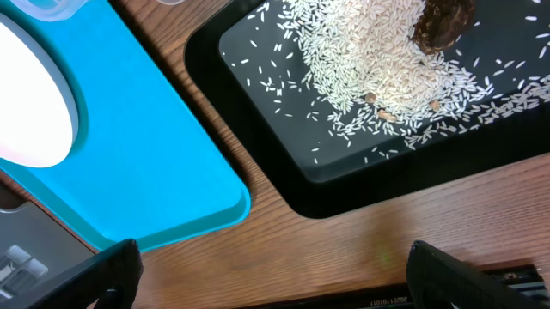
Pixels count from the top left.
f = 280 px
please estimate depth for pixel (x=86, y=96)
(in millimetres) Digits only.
285
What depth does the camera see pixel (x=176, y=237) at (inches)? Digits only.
14.4
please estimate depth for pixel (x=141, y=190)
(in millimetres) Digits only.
348
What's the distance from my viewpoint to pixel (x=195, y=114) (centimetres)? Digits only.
27.1
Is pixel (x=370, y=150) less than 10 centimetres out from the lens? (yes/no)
No.
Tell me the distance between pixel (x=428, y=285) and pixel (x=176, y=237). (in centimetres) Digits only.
34.0
